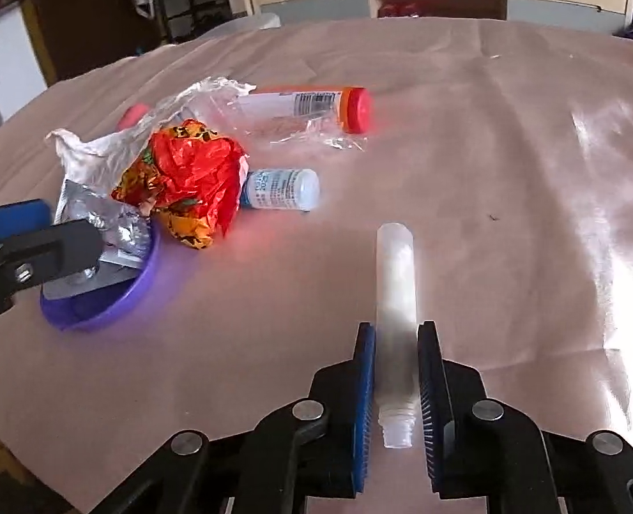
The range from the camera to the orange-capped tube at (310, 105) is 22 cm.
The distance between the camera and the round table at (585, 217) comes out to 14 cm.
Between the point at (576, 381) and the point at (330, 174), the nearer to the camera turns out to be the point at (576, 381).
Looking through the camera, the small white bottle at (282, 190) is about 18 cm away.
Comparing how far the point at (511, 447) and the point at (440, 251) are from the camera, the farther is the point at (440, 251).
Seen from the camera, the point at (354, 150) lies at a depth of 21 cm.
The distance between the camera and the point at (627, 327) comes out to 10 cm.
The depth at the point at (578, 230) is 14 cm.
